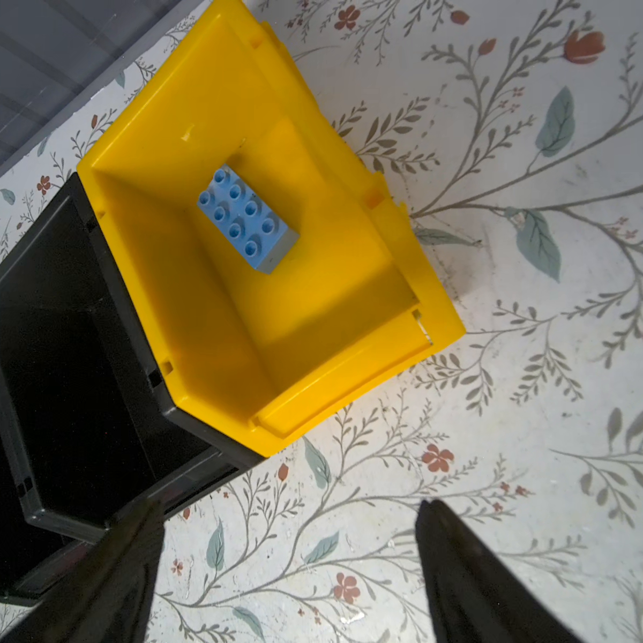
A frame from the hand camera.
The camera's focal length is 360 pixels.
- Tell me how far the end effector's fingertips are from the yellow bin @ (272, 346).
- 13.8cm from the fingertips.
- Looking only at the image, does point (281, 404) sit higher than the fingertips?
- Yes.
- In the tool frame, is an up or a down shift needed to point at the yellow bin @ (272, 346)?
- Move the gripper down.
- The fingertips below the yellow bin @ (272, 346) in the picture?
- Yes.
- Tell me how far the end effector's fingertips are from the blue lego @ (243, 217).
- 16.7cm from the fingertips.
